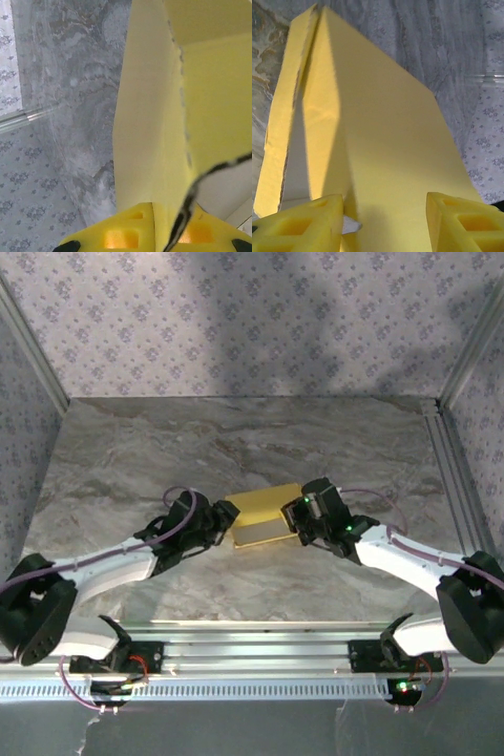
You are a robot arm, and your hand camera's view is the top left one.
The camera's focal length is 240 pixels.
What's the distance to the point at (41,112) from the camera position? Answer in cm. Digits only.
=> 64.0
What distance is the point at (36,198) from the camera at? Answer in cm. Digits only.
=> 73.5
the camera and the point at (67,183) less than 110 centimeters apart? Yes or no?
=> Yes.
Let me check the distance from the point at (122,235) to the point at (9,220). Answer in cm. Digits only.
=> 72.4
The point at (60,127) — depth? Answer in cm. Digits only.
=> 54.3
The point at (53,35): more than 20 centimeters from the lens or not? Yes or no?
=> Yes.
